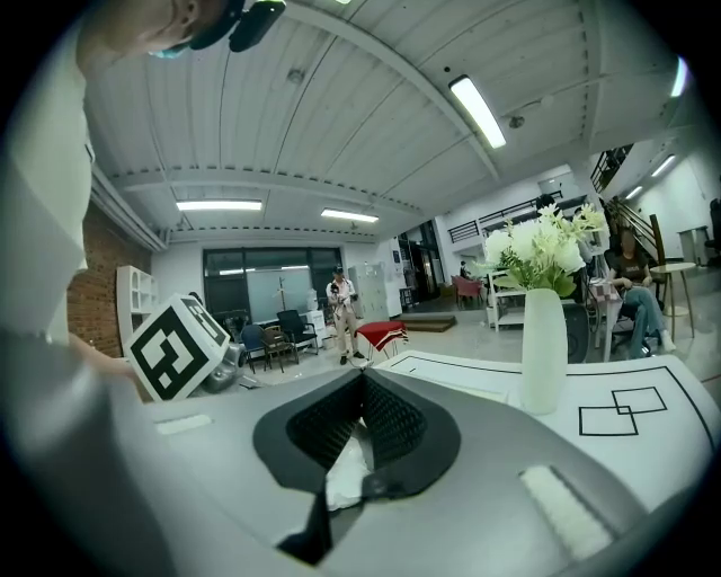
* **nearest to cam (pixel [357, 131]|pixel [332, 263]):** pixel [357, 131]
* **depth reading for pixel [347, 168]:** 2.11 m
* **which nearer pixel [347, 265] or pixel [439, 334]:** pixel [439, 334]
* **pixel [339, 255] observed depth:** 4.70 m
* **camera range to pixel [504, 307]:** 2.57 m
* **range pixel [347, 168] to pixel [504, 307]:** 3.49 m
